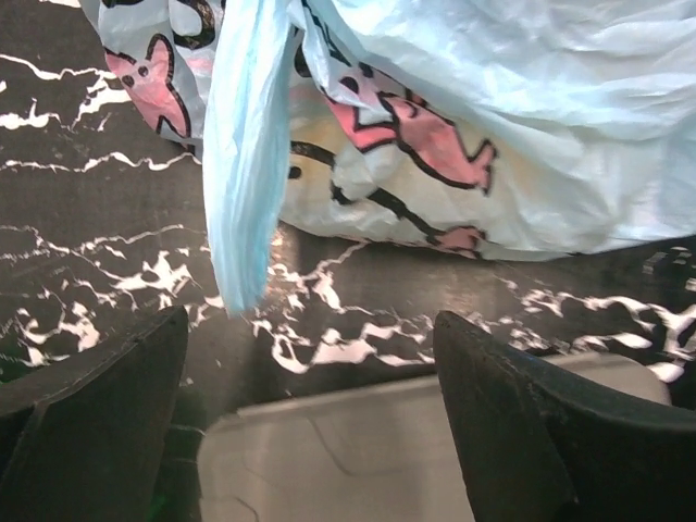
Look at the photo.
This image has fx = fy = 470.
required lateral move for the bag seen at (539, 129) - right
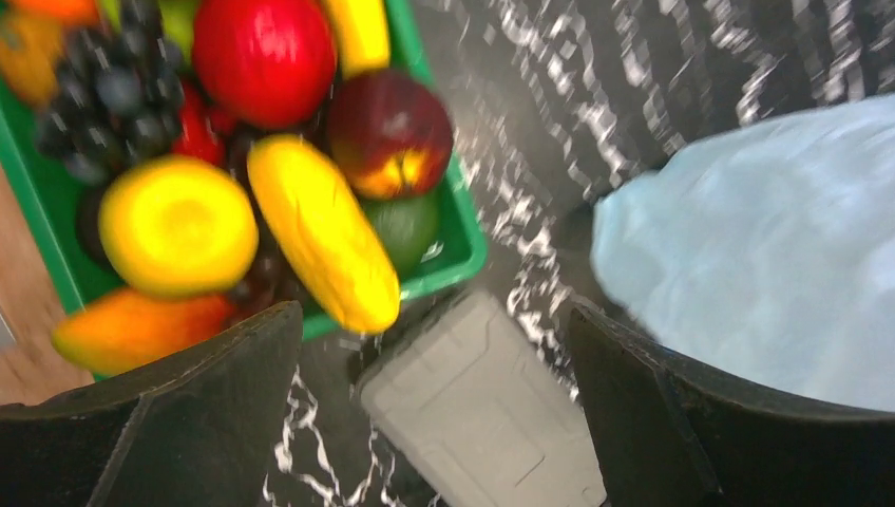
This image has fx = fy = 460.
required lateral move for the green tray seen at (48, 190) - left
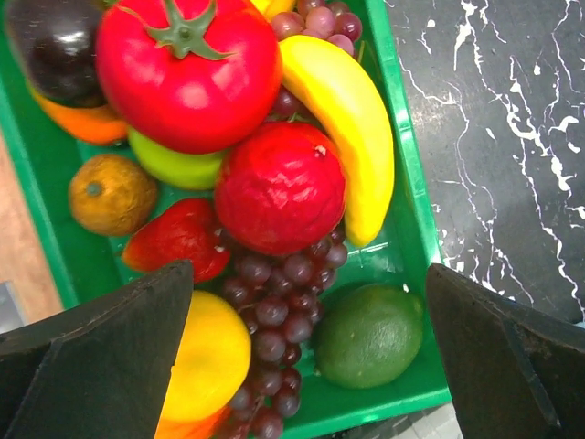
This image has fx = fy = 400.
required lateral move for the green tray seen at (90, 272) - left
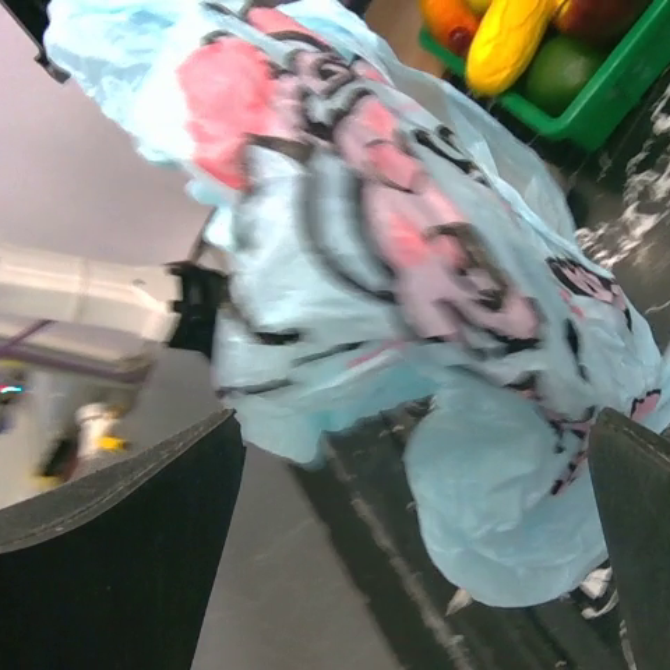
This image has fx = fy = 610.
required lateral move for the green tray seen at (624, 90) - right
